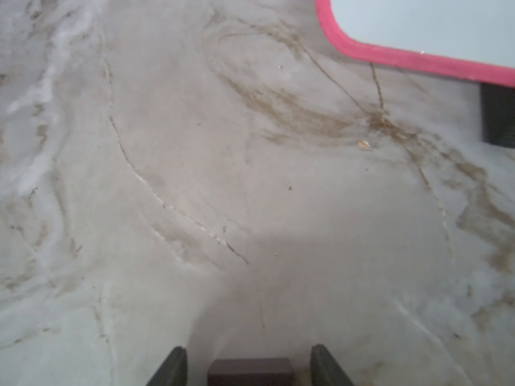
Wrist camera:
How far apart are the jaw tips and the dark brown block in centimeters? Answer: 1.3 centimeters
